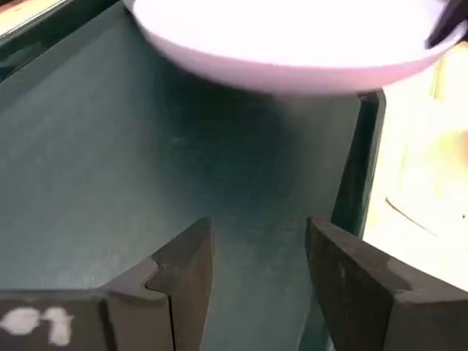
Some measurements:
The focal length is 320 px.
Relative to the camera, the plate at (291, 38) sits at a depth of 29.3 cm.
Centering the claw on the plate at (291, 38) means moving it 4.2 cm to the right and 7.4 cm up.
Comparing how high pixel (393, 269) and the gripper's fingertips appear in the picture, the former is lower.
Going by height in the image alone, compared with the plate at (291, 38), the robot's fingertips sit lower.
